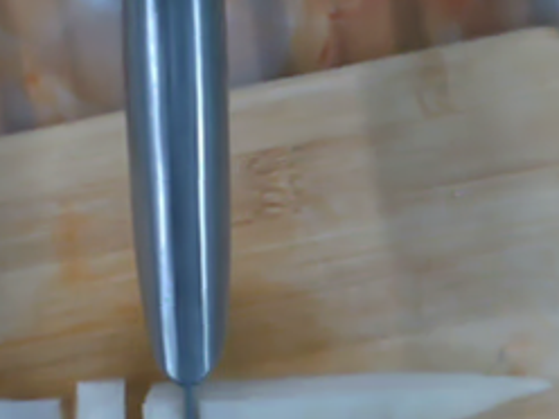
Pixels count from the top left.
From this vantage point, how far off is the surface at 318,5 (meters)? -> 0.309 m
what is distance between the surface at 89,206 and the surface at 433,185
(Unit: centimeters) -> 9.9 cm
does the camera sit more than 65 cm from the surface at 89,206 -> no
